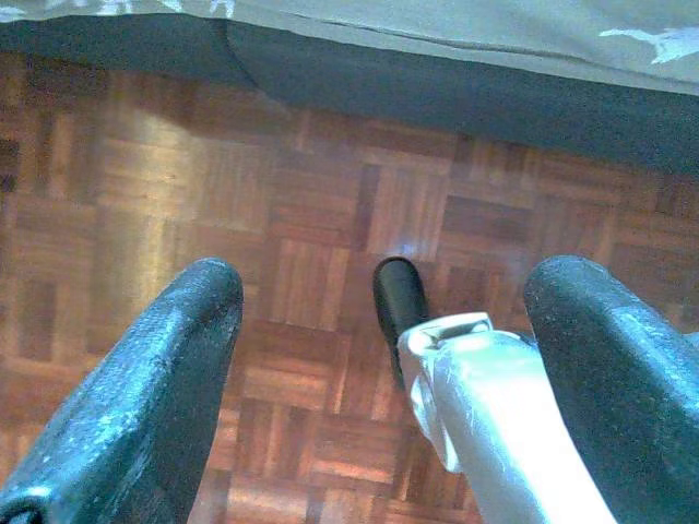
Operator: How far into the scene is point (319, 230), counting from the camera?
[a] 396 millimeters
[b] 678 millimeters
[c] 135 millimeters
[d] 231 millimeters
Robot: [b] 678 millimeters
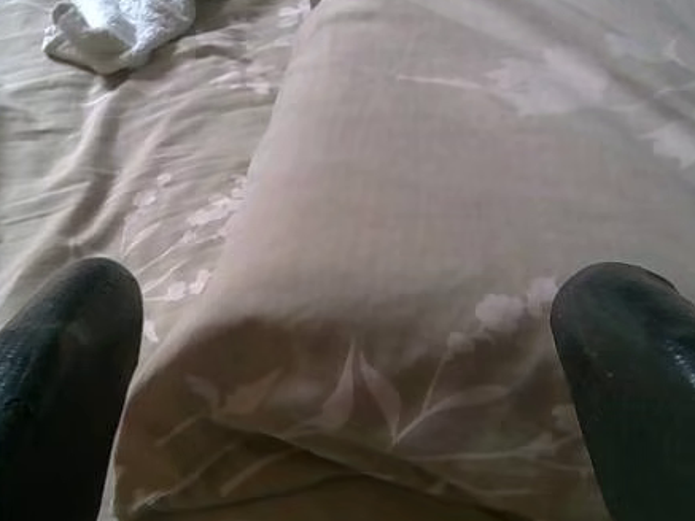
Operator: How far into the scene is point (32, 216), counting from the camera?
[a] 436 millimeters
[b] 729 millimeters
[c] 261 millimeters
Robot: [a] 436 millimeters
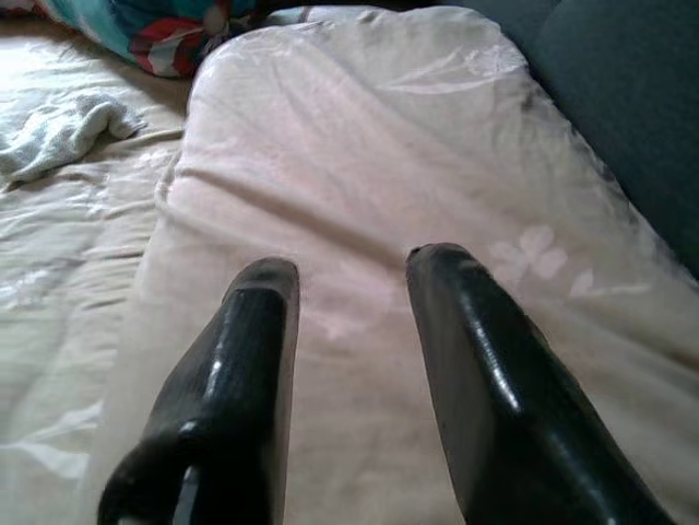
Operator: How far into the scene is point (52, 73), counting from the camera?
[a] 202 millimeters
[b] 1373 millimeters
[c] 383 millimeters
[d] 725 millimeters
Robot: [d] 725 millimeters
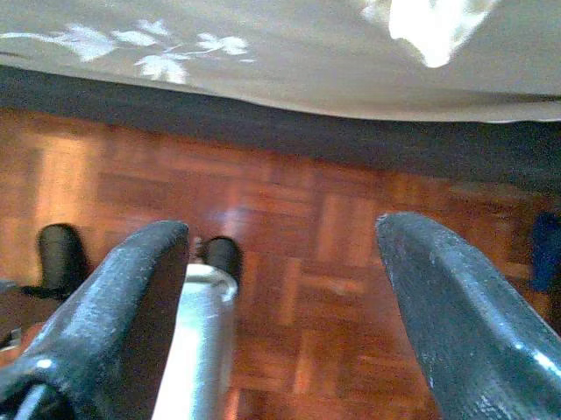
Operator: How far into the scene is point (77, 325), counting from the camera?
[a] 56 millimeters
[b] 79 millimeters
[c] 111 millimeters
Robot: [a] 56 millimeters
